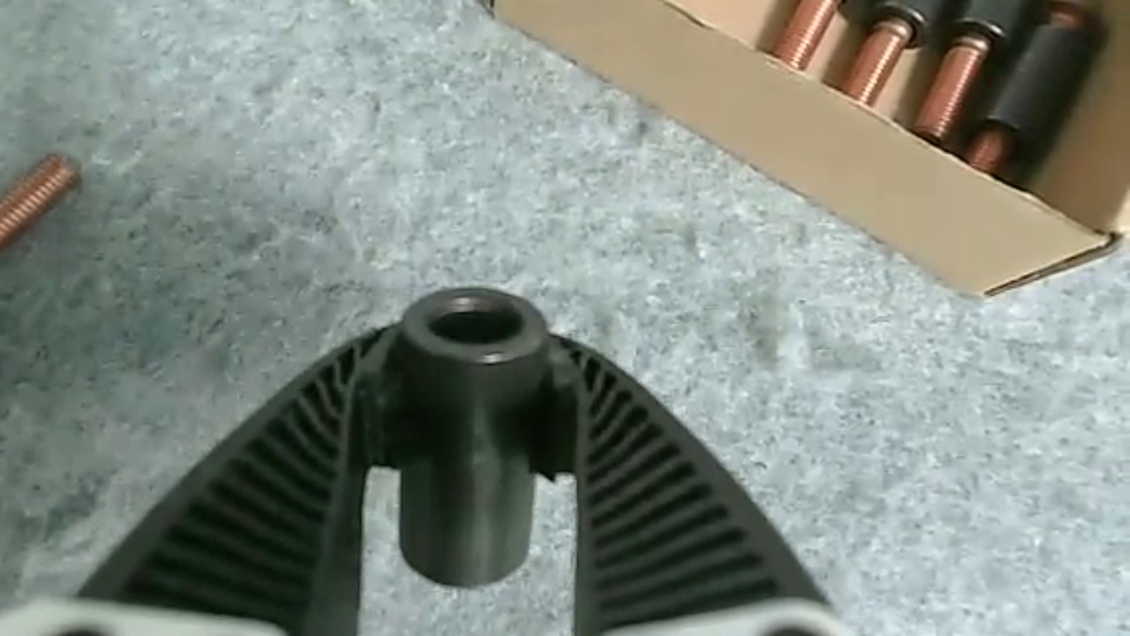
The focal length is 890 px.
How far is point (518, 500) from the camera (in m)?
0.122
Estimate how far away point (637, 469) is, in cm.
9.9
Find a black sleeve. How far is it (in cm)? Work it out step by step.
Location: (465, 433)
Opposite edges: (473, 287), (473, 587)
Size in pixels = 587 - 287 = 300 px
True size ≈ 4.2 cm
Depth = focal length · true size / size in pixels = 890 · 4.2 / 300 = 12.5 cm
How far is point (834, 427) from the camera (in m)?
0.213
